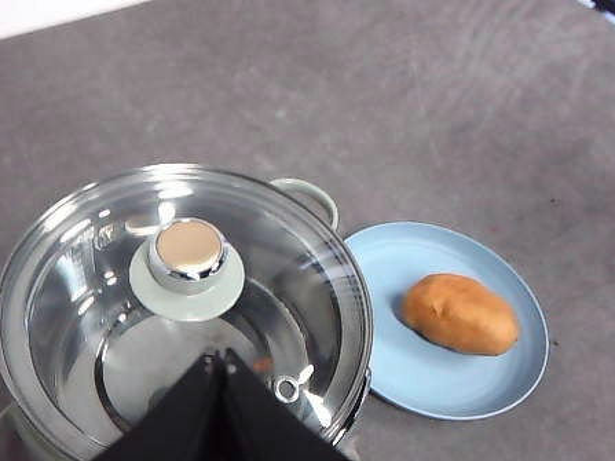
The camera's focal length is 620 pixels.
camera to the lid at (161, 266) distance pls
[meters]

About 0.37m.

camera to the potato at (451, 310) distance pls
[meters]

About 0.52m.

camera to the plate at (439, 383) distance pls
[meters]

About 0.54m.

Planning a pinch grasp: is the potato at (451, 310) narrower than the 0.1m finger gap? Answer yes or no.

Yes.

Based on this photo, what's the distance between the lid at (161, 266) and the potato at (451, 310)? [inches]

About 11in.

